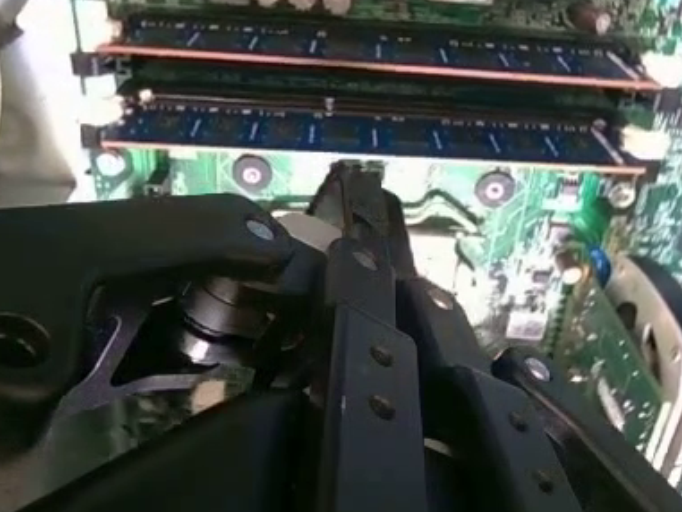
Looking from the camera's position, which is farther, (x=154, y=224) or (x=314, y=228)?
(x=314, y=228)

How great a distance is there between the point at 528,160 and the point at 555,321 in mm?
85

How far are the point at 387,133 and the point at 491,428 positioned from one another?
0.362 ft

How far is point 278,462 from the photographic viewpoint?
0.08 m

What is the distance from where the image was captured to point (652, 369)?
0.18m

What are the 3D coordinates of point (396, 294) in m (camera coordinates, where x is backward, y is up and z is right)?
(-0.124, -0.007, 0.010)

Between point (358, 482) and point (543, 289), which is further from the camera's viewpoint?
point (543, 289)

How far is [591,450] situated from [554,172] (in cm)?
12.7

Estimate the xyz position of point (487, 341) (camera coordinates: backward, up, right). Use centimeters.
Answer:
(-24.9, -3.0, 5.1)

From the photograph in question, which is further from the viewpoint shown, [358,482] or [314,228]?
[314,228]

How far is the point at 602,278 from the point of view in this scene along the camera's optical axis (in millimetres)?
213

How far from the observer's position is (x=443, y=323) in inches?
4.56

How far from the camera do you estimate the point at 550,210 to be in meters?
0.22

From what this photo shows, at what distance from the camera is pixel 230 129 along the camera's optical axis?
7.13 inches

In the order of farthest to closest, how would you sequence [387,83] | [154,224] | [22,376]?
[387,83] → [154,224] → [22,376]

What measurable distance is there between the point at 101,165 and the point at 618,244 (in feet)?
0.54

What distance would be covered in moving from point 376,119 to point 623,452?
111mm

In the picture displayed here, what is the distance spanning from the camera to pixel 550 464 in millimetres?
86

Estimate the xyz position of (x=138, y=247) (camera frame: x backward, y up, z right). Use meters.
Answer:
(-0.090, 0.001, -0.026)

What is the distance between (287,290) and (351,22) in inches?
4.03

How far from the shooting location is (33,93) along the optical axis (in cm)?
21.4

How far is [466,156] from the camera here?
17.8 centimetres

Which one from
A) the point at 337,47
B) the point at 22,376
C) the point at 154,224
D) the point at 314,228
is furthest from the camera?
the point at 337,47
